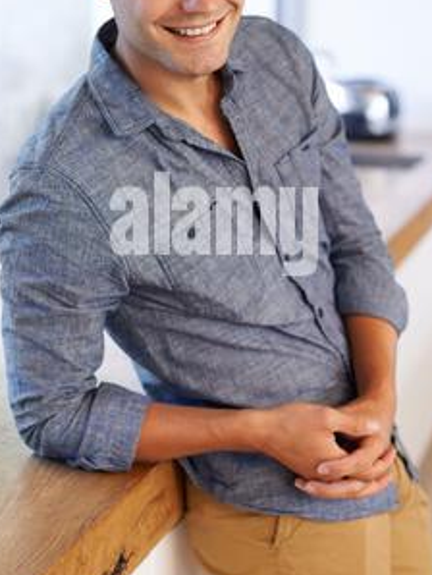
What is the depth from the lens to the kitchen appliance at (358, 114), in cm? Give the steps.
Edge pixels: (333, 103), (399, 103)
Physical size parallel to the image plane ~ 16.5 cm
Size in pixels = 399 - 333 = 66 px
Focal length ~ 1210 px
Distance from the camera = focal length * physical size / size in pixels = 1210 * 16.5 / 66 = 302.5 cm
